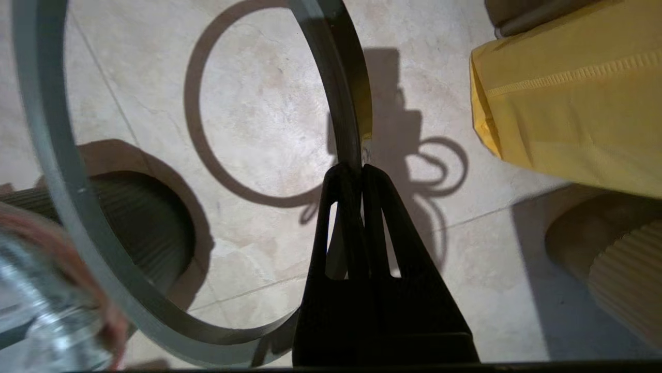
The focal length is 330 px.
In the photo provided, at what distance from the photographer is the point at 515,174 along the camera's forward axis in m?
0.475

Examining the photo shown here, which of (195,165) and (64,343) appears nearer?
(64,343)

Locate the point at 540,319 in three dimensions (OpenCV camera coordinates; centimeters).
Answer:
(33.4, 21.1, 52.9)

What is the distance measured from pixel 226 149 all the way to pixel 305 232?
0.557 feet

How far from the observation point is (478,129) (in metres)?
0.449

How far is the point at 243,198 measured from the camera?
503 millimetres

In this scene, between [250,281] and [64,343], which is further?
[250,281]

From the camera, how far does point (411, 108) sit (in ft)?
1.502

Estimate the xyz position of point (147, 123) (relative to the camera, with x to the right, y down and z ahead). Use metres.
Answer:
(-0.269, -0.093, 0.480)

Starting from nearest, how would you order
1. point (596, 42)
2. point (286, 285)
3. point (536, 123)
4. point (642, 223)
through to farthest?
1. point (596, 42)
2. point (536, 123)
3. point (642, 223)
4. point (286, 285)

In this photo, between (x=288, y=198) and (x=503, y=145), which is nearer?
(x=503, y=145)

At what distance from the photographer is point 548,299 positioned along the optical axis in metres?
0.521

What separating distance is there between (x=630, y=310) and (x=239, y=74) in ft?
1.767

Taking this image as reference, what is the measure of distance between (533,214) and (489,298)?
14.8 centimetres

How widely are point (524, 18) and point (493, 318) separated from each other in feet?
1.423

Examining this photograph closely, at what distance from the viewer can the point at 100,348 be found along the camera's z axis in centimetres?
27.5

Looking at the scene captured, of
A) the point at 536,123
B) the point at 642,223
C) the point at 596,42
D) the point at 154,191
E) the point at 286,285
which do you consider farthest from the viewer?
the point at 286,285

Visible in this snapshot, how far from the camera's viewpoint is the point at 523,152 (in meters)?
0.384

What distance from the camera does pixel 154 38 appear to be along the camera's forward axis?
0.447 metres

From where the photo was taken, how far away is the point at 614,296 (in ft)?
1.218

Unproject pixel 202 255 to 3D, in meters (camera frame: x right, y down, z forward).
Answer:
(-0.207, 0.107, 0.531)

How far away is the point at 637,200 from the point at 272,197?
489 mm

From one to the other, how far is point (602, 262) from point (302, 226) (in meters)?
0.385
